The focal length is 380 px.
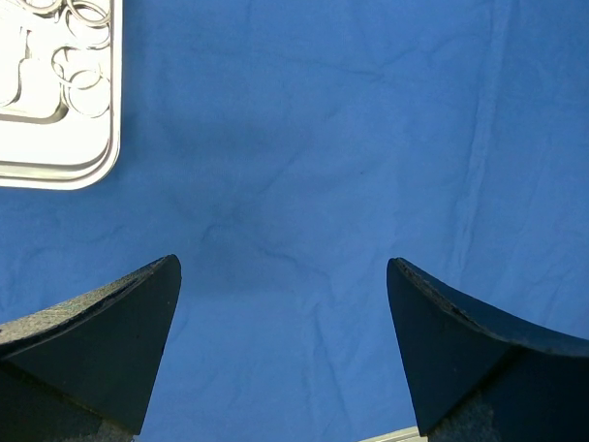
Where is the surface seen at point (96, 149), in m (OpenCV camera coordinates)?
(-0.131, -0.047, 0.252)

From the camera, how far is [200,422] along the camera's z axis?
0.336 meters

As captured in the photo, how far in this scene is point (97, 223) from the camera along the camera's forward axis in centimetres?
26.4

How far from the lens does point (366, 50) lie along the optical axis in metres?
0.301

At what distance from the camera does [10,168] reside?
0.777 feet

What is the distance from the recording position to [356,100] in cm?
30.9

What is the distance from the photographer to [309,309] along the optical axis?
1.132ft

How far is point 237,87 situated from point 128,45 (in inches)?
2.95

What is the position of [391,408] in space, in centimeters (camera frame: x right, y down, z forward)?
(10.8, 20.8, 41.9)

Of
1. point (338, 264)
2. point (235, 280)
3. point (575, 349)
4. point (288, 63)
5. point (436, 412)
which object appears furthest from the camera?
point (338, 264)

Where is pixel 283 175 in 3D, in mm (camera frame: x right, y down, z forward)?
(-9, -36, 303)

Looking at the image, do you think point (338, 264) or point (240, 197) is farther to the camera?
point (338, 264)

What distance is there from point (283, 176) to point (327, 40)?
109mm

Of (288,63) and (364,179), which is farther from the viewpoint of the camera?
(364,179)

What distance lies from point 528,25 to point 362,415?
42.1 centimetres

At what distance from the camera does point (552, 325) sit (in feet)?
1.588

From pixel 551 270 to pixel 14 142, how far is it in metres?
0.545

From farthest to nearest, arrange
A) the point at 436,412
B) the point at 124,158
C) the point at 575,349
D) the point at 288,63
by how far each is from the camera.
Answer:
the point at 288,63, the point at 124,158, the point at 436,412, the point at 575,349

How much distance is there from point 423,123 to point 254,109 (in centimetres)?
15.5

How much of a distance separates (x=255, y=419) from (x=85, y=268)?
8.19 inches

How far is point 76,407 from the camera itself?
0.081 m

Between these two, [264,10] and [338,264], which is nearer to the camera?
[264,10]

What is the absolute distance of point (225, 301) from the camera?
31.4cm
